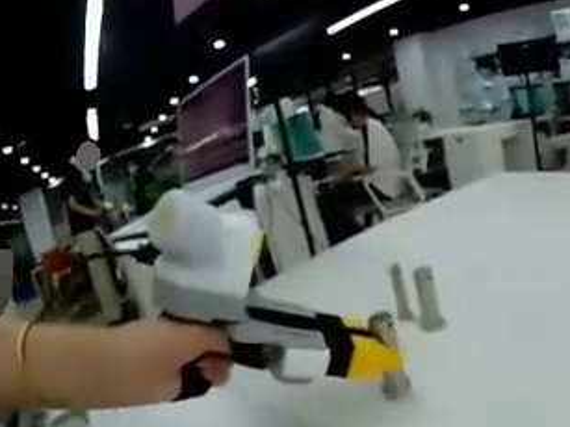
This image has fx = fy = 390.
The surface at (x=498, y=207) and the surface at (x=491, y=112): distance in centimetres? Answer: 429 cm.
The surface at (x=546, y=129) and the surface at (x=283, y=385): distance in centimetres? Answer: 483 cm.
The surface at (x=470, y=164) and the surface at (x=418, y=88): distance in centimetres? Answer: 303 cm.
distance from camera to the surface at (x=283, y=385) in centimetres? Answer: 36 cm.
How far does the surface at (x=470, y=164) lie from the point of view of this shot in centimetres? Answer: 325 cm.
Going by depth from the camera, is the surface at (x=418, y=88) the nearer one relative to the surface at (x=498, y=207)? (Y/N) Answer: N.
